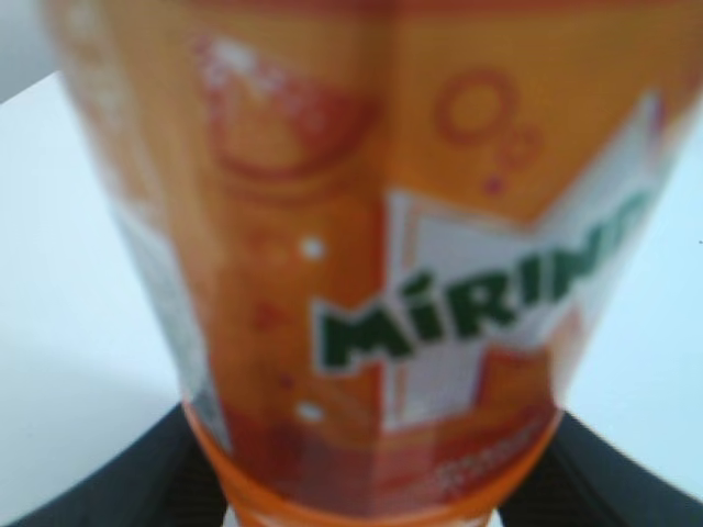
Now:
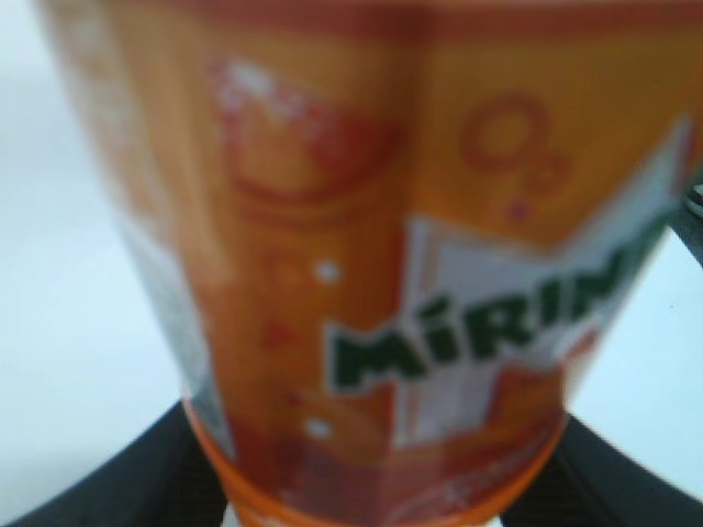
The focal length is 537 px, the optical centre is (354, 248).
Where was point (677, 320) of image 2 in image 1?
out of view
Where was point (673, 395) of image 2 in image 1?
out of view
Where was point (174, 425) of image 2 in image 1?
on the gripper
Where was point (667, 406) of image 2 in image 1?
out of view
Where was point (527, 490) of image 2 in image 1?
on the gripper
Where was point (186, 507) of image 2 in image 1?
on the gripper
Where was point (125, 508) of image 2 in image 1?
on the gripper
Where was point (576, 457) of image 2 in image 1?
on the gripper
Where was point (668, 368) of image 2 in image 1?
out of view
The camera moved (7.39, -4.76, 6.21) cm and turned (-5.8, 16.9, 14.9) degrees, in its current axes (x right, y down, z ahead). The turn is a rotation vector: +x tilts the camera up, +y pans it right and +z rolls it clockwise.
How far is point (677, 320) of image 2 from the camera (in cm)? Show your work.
Same point in image 1: out of view, so can't triangulate
Estimated depth ≈ 21.8 cm
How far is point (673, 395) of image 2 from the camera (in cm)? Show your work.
Same point in image 1: out of view, so can't triangulate
Estimated depth ≈ 19.5 cm
